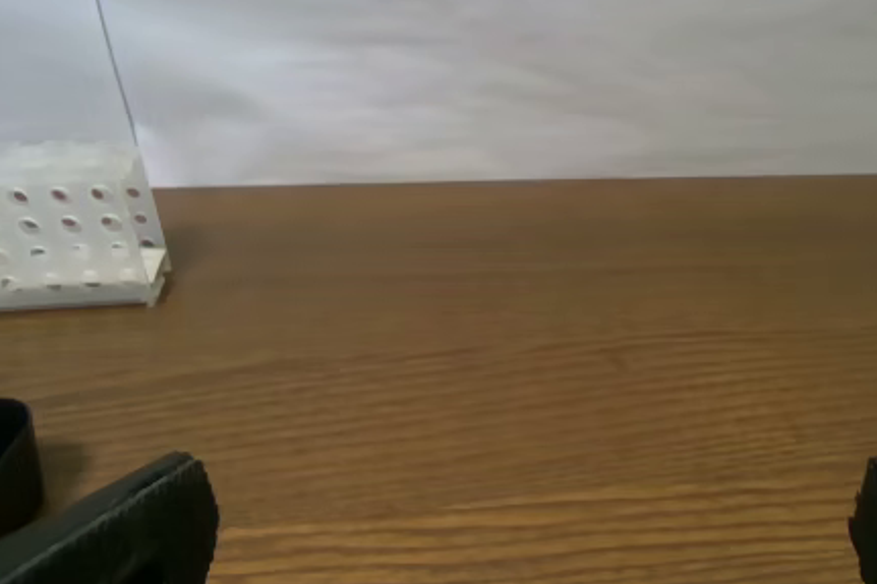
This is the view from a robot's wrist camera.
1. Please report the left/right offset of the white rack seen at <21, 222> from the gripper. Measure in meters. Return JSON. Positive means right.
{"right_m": -0.309}
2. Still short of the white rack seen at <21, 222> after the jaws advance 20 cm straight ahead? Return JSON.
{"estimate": true}
